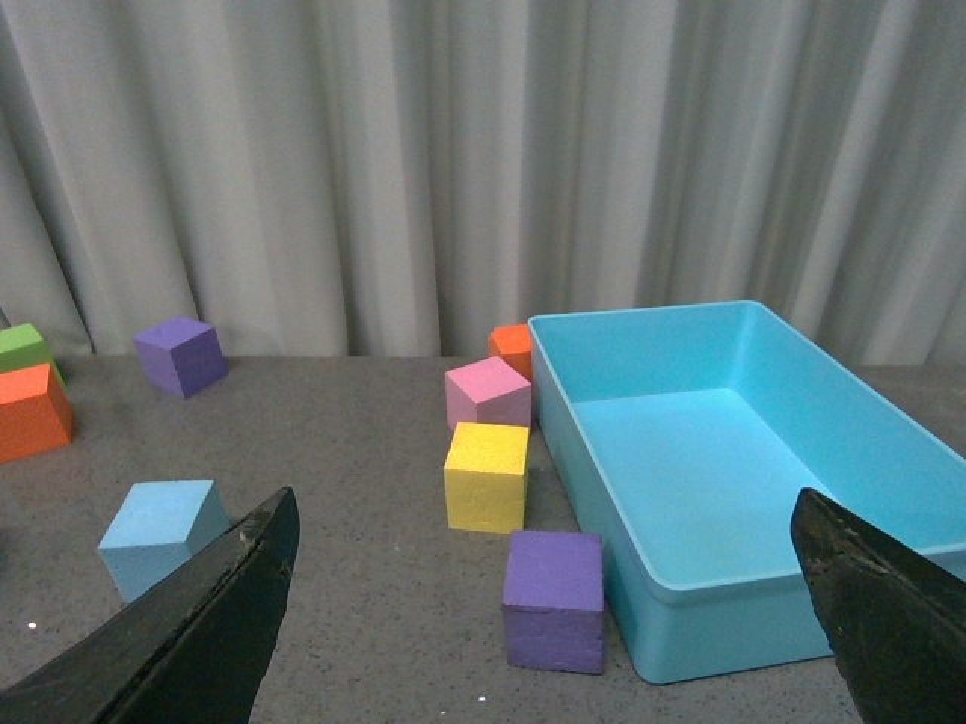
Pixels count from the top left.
Which side of the image centre is crowded by the blue bin @ (689, 418), right or left?
Right
Would panning the wrist camera slightly right bring the blue bin @ (689, 418) nearer the image centre?
Yes
